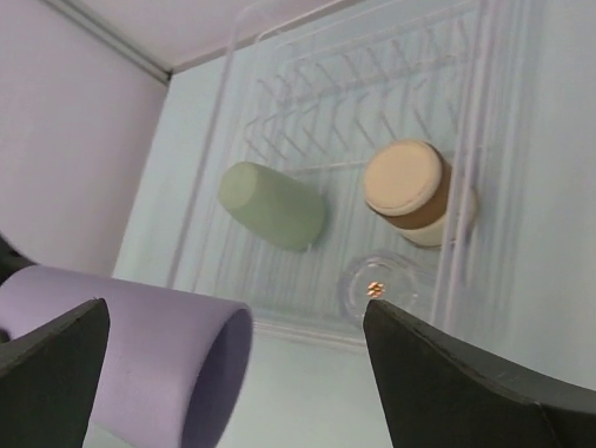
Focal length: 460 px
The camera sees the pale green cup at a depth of 45.4 centimeters.
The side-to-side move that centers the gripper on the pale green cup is 3.4 centimeters to the right.
